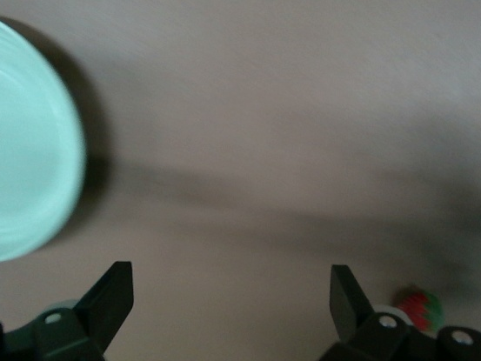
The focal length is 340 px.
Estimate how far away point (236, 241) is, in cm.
28.6
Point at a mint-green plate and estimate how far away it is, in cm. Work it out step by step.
Location: (29, 160)
Edge pixels: (28, 43), (28, 251)
Size in the image = 251 − 43 = 208 px
Actual size ≈ 15.9 cm
Distance from the camera = focal length × actual size / size in the image = 340 × 15.9 / 208 = 26.0 cm
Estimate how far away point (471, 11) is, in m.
0.241
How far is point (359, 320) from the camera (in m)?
0.114
